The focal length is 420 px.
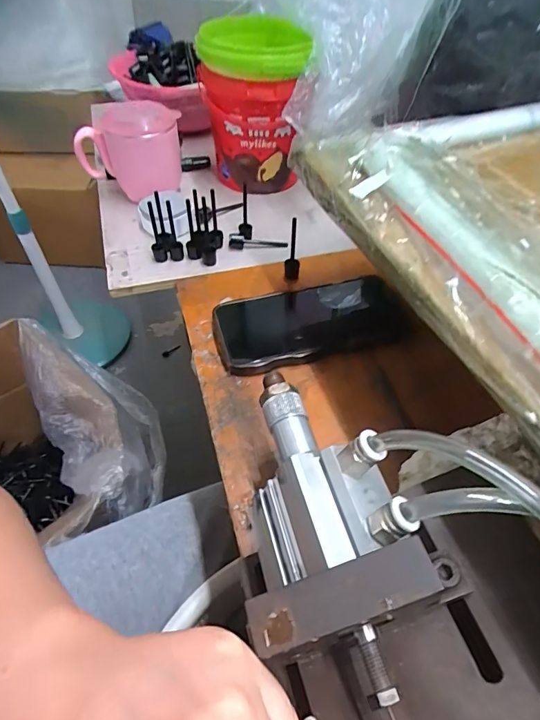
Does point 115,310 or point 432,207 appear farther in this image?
point 115,310

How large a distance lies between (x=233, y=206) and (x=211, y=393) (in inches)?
10.56

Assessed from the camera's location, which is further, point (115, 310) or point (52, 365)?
point (115, 310)

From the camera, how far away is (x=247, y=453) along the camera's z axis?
0.300 m

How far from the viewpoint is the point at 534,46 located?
335 millimetres

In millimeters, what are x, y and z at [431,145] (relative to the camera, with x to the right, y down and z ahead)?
(111, -148, 291)

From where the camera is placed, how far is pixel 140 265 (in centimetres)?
44.2

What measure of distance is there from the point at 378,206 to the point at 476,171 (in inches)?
3.52

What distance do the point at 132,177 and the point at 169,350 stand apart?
77.8 cm

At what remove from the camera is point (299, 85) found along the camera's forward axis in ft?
1.377

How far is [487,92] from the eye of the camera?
1.225 ft

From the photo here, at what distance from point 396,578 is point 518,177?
0.904 ft

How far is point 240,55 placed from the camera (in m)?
0.432

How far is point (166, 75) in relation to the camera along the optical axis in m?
0.574

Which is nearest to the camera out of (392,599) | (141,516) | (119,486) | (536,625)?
(392,599)

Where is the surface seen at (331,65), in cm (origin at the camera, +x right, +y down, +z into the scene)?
(6.1, -28.9, 41.8)

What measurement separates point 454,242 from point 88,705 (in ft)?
0.777

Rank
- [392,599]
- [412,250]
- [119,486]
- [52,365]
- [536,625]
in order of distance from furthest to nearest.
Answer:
[52,365], [119,486], [536,625], [412,250], [392,599]

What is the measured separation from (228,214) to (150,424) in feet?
1.498

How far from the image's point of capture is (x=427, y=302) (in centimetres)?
21.2

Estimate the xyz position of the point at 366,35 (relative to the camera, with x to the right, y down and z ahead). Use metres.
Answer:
(0.096, -0.323, 0.422)

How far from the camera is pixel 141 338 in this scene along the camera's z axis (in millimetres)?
1356
